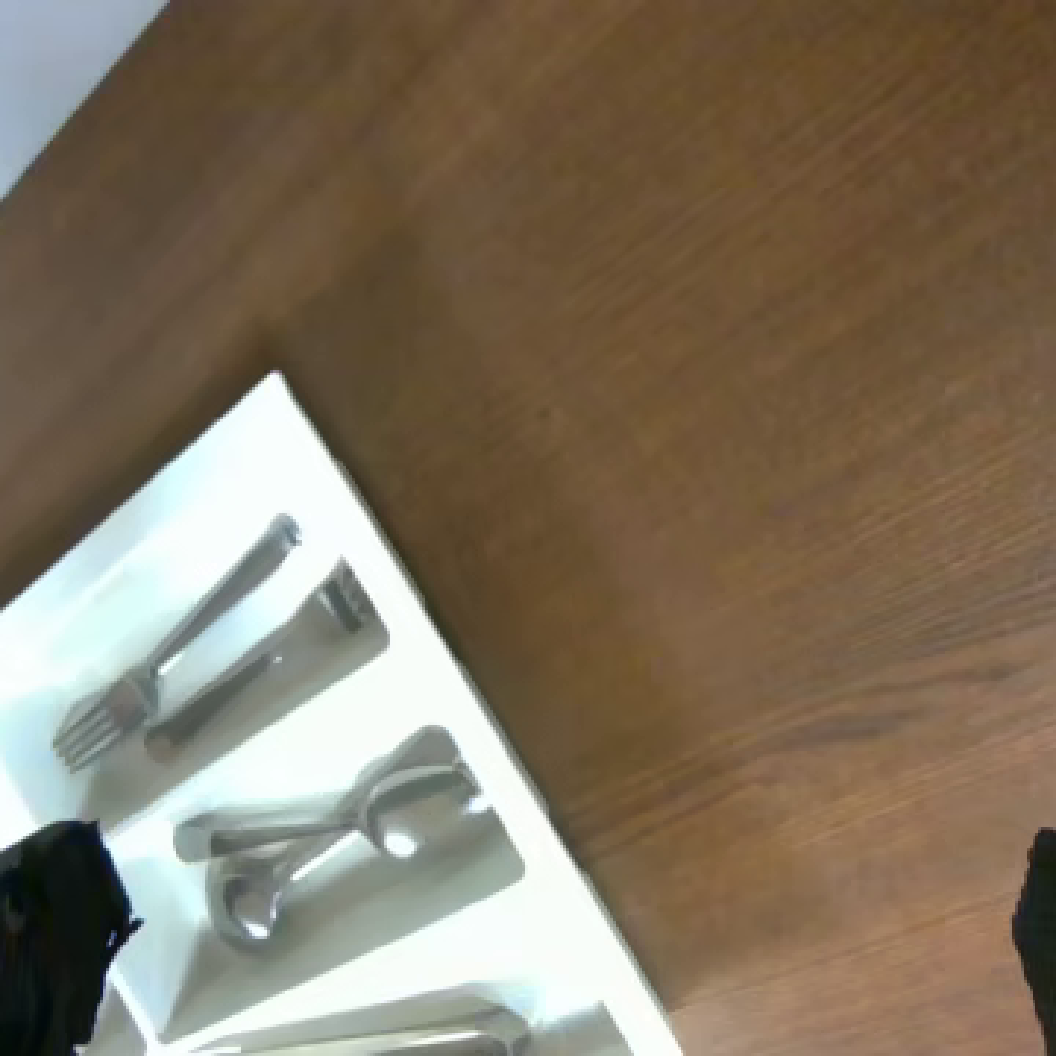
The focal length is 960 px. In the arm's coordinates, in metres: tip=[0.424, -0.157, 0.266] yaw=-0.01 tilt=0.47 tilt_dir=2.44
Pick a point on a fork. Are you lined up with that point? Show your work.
Fork: pixel (121, 705)
Going straight down, the gripper lands at: (838, 528)
Offset right in the picture ≈ -0.343 m
Offset up in the picture ≈ -0.108 m
Picture right, in the arm's axes = (cos(yaw), sin(yaw)) = (cos(-0.01), sin(-0.01)) = (1.000, -0.010)
Picture up, in the arm's axes = (-sin(yaw), cos(yaw)) = (0.010, 1.000)
Move = offset right × picture right + offset up × picture up = -0.343 × (1.000, -0.010) + (-0.108) × (0.010, 1.000) = (-0.344, -0.105) m
New position = tip + move = (0.424, -0.157) + (-0.344, -0.105) = (0.080, -0.262) m
Length of the move = √((-0.344)² + (-0.105)²) = 0.360 m
Lined up (within 0.02 m)? 0.360 ≥ 0.02, so no
